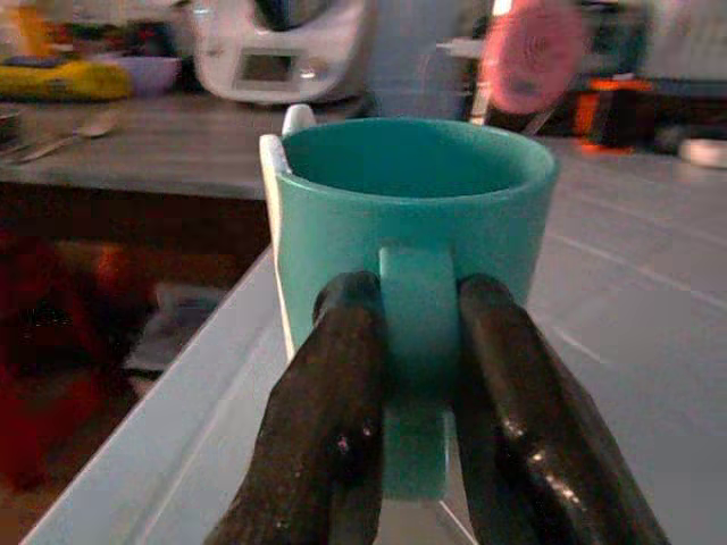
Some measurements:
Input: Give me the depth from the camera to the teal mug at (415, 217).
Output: 9.1 cm
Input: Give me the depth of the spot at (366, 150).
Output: 17.4 cm
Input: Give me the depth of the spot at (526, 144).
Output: 14.3 cm
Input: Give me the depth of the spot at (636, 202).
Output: 42.3 cm
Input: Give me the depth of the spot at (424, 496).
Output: 9.8 cm
